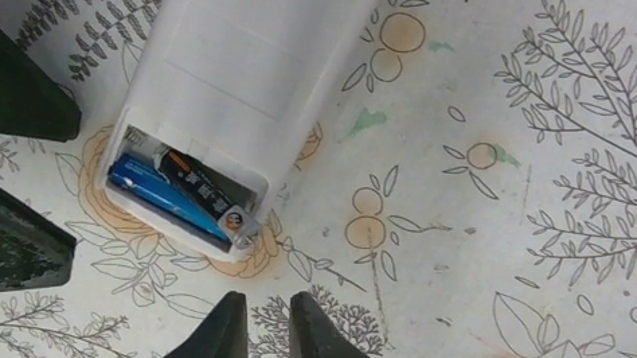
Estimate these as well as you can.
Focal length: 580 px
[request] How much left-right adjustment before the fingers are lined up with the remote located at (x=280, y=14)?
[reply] right by 0.3 cm
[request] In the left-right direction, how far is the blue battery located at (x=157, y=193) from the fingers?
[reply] left by 3.5 cm
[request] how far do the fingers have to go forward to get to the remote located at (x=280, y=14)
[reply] 6.3 cm
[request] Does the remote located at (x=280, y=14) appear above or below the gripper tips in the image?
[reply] above
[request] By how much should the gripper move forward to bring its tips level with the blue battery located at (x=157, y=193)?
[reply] 4.6 cm
